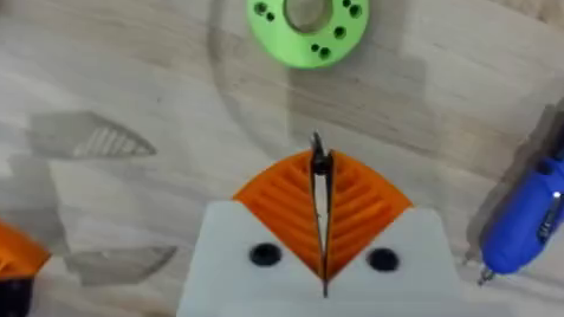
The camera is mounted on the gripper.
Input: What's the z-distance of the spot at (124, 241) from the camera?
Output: Around 429 millimetres
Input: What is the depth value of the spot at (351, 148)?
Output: Around 378 millimetres
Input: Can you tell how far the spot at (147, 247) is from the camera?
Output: Around 431 millimetres
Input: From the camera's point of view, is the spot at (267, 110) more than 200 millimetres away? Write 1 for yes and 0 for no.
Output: 1
